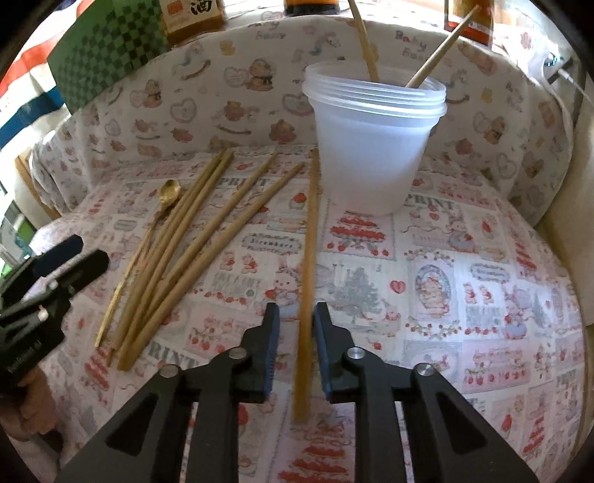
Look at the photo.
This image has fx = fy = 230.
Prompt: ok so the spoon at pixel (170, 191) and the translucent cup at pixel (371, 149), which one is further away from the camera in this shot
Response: the spoon

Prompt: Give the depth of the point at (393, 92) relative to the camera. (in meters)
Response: about 0.085 m

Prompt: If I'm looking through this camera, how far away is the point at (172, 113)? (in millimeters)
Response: about 203 mm

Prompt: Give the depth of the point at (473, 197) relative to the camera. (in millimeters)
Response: about 176 mm

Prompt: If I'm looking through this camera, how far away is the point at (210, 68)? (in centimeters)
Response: about 16.3 cm

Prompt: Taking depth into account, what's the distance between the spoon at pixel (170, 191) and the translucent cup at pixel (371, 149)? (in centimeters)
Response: about 18.5 cm

